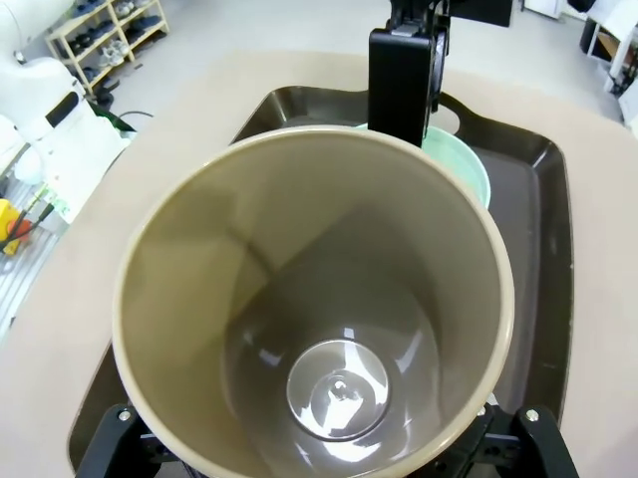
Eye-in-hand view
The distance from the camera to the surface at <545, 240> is 246 mm.
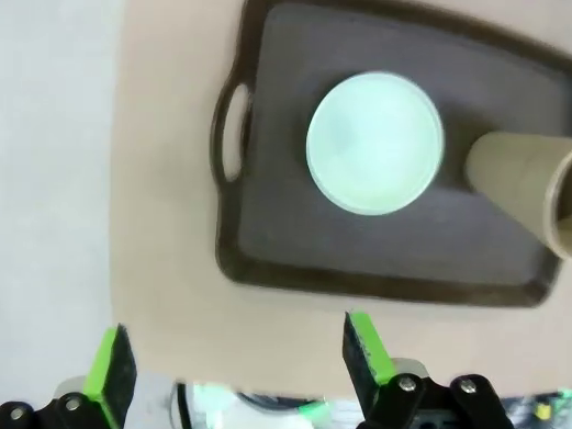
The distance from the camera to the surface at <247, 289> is 421 mm.
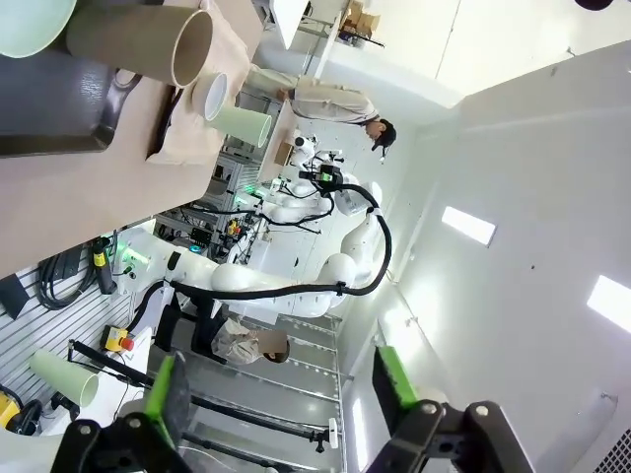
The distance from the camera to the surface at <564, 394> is 1436 mm.
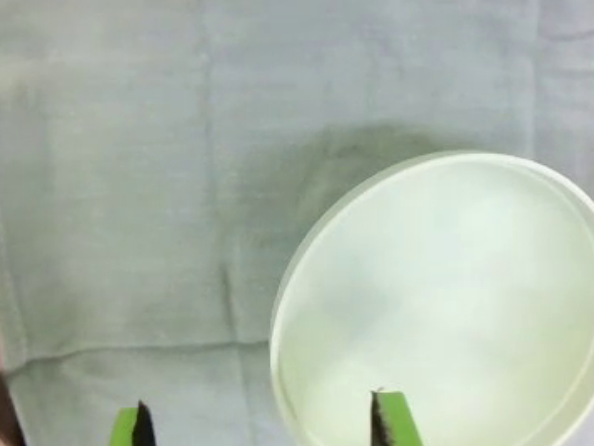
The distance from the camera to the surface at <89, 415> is 211 mm.
